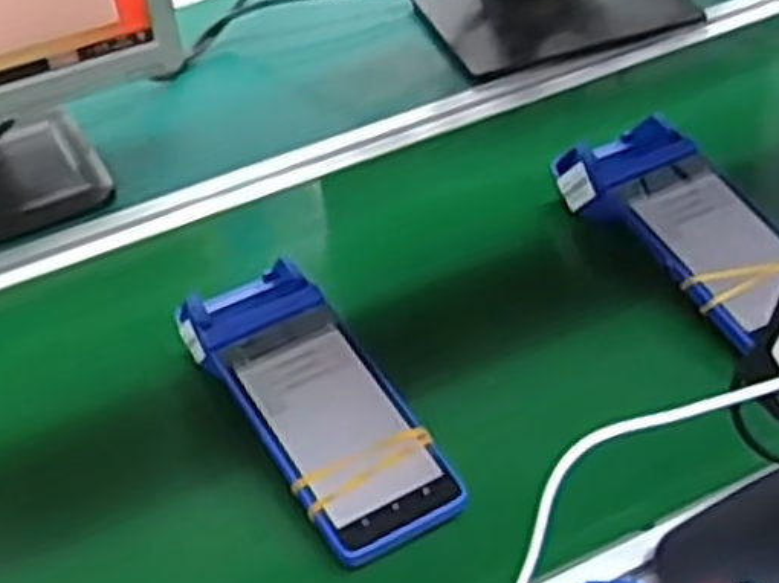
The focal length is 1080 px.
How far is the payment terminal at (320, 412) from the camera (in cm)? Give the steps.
Opposite edges: (230, 289), (412, 540)
Real size ≈ 18.5 cm
Size in the image = sqrt((412 - 230)^2 + (540 - 289)^2) = 310 px
Distance from the camera = focal length * real size / size in the image = 1080 * 18.5 / 310 = 64.5 cm
